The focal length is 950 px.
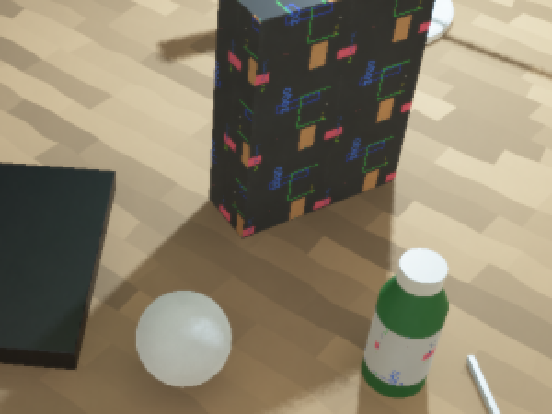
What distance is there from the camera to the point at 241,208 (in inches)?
29.90

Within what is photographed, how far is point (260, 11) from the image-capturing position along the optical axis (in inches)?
25.52

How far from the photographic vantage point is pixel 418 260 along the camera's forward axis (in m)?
0.620

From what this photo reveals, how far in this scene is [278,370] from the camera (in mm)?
684

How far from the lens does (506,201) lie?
2.754ft

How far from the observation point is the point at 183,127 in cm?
87.9

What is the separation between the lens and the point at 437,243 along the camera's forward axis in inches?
31.26
